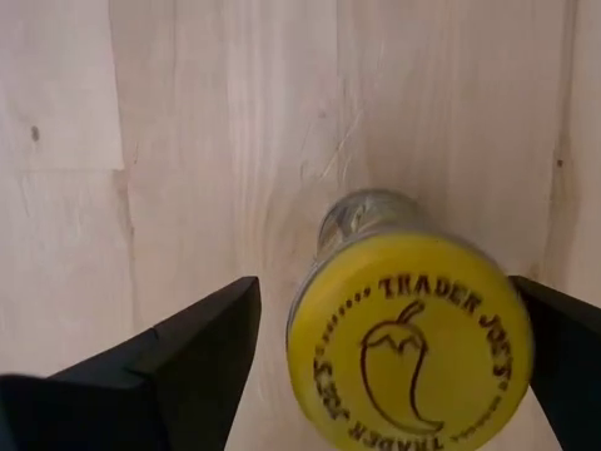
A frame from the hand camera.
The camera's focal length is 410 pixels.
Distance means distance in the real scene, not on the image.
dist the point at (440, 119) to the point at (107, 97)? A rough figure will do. About 14 cm
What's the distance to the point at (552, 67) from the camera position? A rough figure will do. About 16 cm
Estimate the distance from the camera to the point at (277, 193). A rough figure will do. About 18 cm
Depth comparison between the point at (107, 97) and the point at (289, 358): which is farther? The point at (107, 97)
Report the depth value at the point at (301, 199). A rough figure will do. About 18 cm
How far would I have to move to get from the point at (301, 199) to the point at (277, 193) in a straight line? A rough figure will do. About 1 cm
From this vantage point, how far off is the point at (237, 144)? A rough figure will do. About 18 cm
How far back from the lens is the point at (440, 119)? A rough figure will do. About 17 cm
